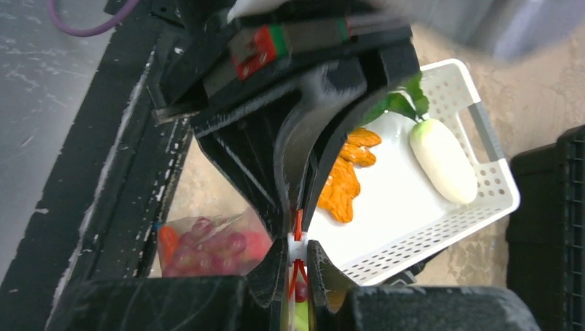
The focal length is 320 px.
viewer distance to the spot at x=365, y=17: 9.4 centimetres
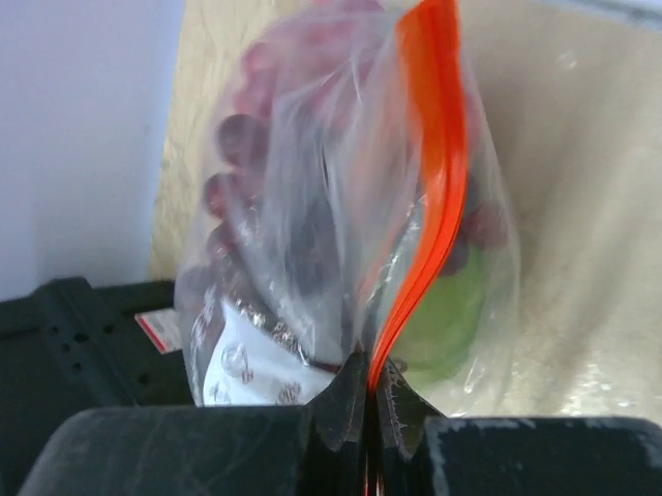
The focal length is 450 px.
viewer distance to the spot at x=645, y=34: 18.2 centimetres
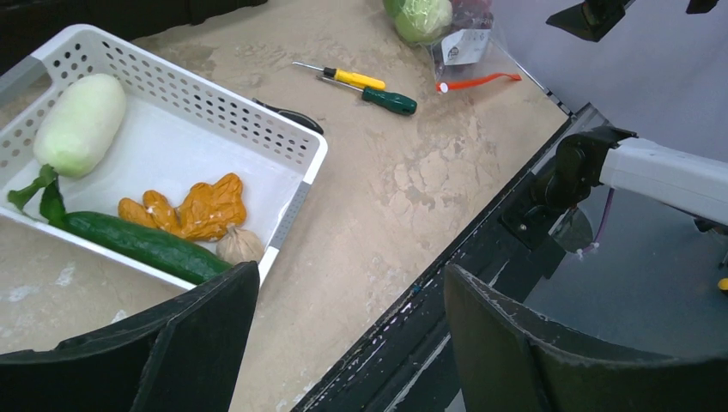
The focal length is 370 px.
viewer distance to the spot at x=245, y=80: 52.4 centimetres
